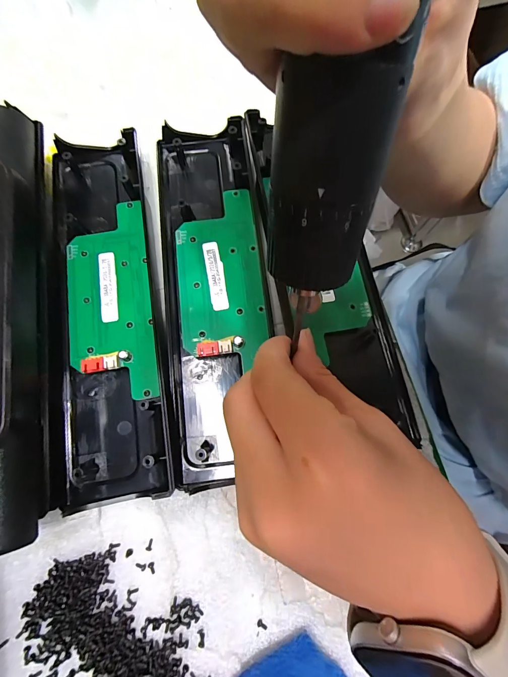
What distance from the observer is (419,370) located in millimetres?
304

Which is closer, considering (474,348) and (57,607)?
(57,607)

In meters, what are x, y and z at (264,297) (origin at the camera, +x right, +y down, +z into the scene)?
(0.007, -0.026, 0.204)

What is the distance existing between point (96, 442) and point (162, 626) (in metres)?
0.105

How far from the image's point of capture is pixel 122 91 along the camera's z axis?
10.80 inches

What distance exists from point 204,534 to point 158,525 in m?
0.027

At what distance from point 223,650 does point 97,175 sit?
12.41 inches

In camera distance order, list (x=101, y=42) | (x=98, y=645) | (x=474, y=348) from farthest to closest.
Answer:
(x=101, y=42) → (x=474, y=348) → (x=98, y=645)

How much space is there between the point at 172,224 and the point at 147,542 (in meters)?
0.204

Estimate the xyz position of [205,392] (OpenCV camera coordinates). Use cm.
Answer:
(-3.1, 3.4, 19.9)

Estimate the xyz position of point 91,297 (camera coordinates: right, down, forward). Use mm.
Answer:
(-105, -27, 205)

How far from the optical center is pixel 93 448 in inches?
7.43

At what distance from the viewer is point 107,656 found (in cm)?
16.4

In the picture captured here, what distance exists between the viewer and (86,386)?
0.648 feet

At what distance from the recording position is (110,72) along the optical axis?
272 mm

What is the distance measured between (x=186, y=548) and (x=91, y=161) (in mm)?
272

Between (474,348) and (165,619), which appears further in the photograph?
(474,348)

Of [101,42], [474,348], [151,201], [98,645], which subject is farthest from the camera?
[101,42]

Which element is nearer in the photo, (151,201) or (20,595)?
(20,595)

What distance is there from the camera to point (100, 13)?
28.5 cm

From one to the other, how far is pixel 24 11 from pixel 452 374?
1.560 feet

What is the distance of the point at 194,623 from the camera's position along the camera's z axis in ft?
0.560

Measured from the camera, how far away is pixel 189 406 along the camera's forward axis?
196 mm
